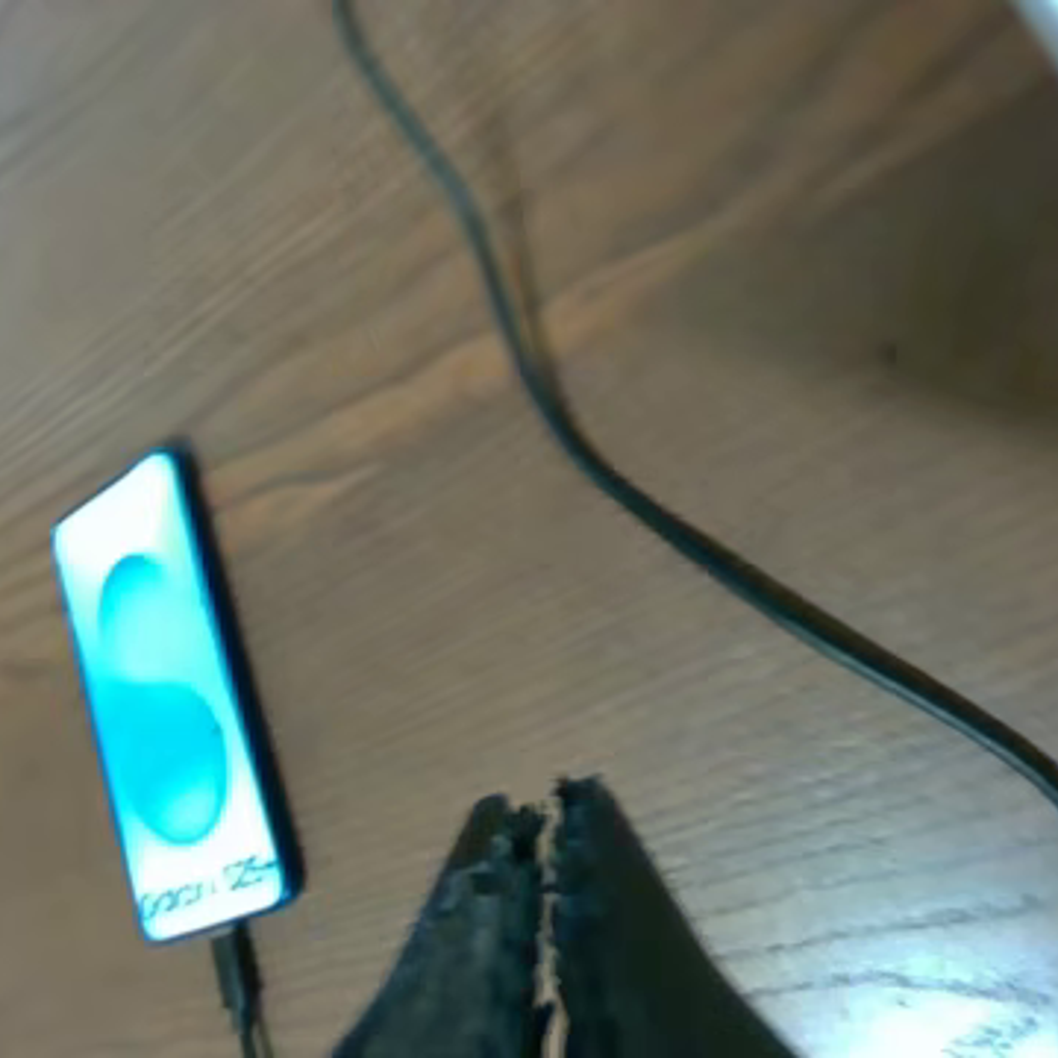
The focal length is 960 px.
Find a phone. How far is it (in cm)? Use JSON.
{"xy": [204, 827], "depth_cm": 31.0}
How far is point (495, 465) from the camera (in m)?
0.269
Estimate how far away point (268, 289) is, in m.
0.318
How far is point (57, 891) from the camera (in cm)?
35.7
